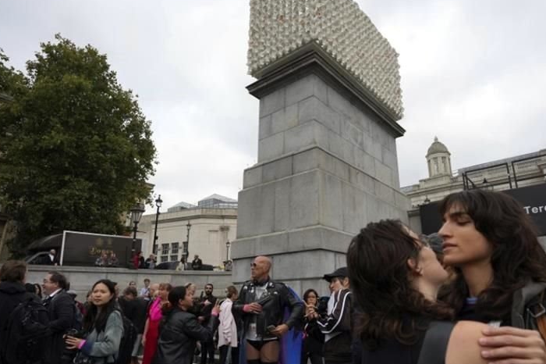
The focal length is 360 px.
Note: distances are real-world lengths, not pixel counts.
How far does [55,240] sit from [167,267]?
21.6 ft

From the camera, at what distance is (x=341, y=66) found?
10183mm

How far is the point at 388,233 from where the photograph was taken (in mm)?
1995

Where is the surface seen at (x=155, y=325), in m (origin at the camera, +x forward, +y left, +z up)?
(7.43, 2.41, -2.97)

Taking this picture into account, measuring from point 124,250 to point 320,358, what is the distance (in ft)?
52.9

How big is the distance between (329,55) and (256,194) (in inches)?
169

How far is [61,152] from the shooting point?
24893mm

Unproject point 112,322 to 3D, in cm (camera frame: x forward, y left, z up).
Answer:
(445, 195, -173)

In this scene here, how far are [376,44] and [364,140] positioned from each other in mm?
3978

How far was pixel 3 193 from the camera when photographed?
79.2 ft

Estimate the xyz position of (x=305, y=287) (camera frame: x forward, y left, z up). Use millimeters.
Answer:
(7858, -743, -2380)

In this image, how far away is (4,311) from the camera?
4865 millimetres

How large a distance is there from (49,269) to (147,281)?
12.9 ft

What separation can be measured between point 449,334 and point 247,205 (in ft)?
28.1

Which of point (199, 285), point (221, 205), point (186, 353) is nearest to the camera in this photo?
point (186, 353)

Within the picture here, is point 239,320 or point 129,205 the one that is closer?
point 239,320

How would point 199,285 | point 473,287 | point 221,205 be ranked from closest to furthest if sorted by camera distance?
1. point 473,287
2. point 199,285
3. point 221,205

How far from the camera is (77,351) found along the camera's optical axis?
438 cm

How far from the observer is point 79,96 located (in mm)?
26057

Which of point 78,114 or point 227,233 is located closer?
point 78,114

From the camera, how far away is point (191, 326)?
15.2ft

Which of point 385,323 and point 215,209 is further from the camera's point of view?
point 215,209

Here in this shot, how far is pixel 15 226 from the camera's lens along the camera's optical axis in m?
27.7
